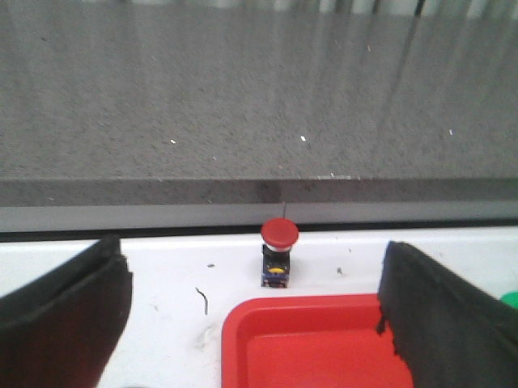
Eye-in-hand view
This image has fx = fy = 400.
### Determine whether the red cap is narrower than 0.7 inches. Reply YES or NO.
NO

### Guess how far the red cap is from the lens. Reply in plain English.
Relative to the camera, the red cap sits at a depth of 15.8 inches.

